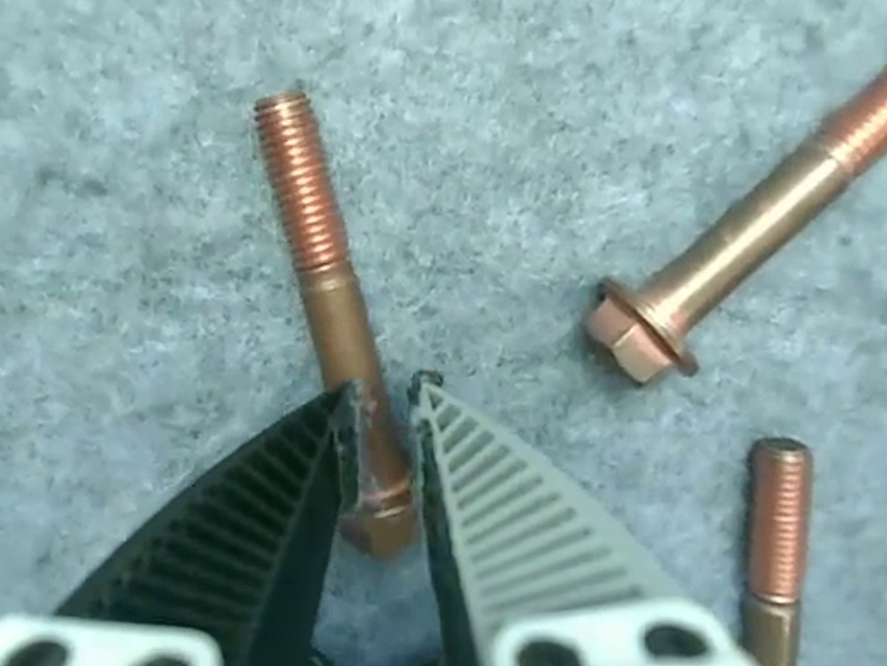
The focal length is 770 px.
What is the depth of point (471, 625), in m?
0.079
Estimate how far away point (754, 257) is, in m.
0.123
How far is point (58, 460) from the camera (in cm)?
13.6
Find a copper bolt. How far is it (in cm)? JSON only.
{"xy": [379, 526], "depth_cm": 12.8}
